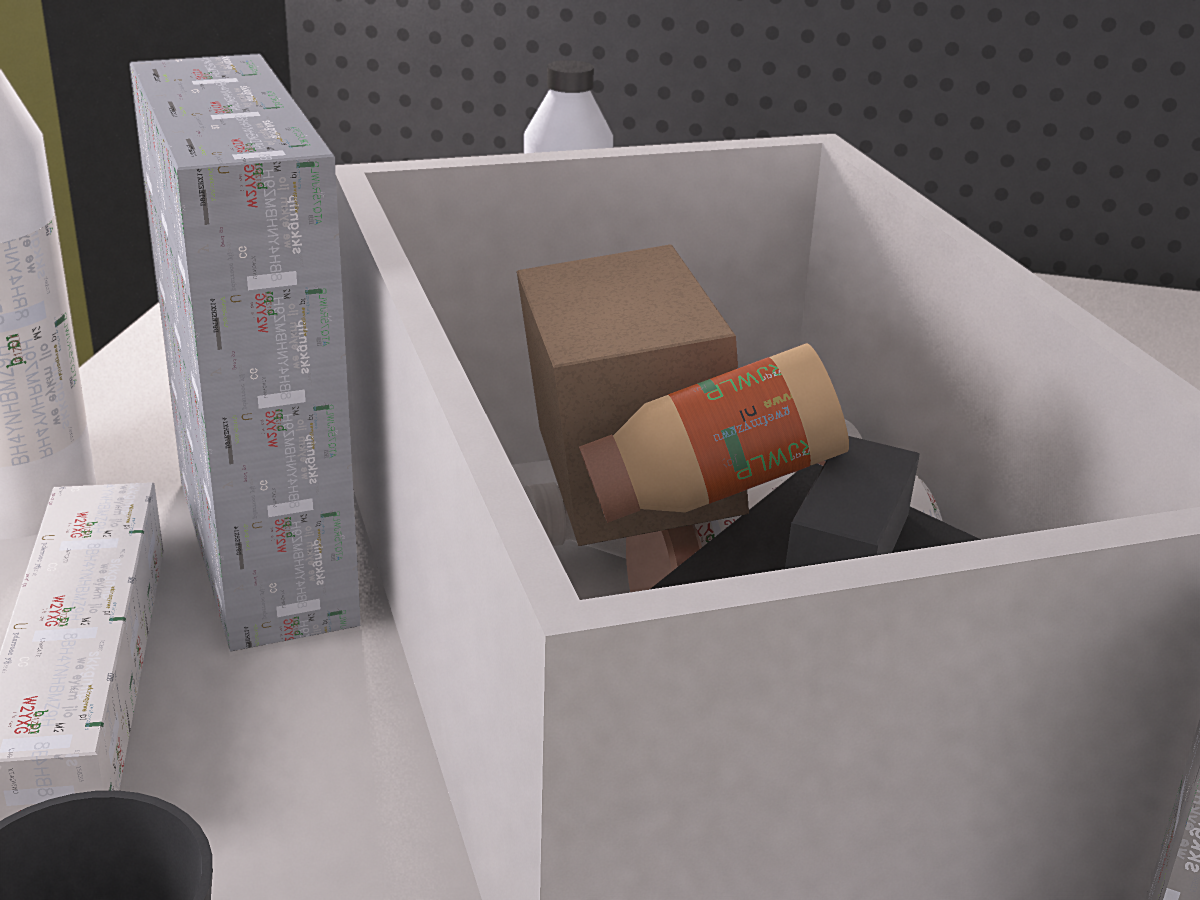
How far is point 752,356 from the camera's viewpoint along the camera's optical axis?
800 mm

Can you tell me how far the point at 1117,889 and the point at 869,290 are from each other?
0.315 metres

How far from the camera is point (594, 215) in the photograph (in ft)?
2.399

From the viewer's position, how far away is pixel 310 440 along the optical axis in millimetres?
608

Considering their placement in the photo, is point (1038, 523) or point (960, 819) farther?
point (1038, 523)

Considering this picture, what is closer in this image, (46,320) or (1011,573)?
(1011,573)

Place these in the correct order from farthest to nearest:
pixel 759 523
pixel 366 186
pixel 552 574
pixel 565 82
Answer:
pixel 565 82, pixel 366 186, pixel 759 523, pixel 552 574

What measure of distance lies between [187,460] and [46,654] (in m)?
0.148

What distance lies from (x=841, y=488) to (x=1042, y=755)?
11.9cm

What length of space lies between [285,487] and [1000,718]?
1.017 ft

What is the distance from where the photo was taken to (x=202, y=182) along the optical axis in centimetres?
54.0

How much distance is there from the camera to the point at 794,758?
0.428 metres

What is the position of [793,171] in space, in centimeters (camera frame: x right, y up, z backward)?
(9.9, 14.2, -75.3)

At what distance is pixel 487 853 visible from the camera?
0.501 m

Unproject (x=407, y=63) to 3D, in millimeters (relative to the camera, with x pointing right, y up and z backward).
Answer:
(-146, 294, -1119)

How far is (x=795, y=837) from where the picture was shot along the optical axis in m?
0.445

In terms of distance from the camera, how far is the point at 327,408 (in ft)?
1.980
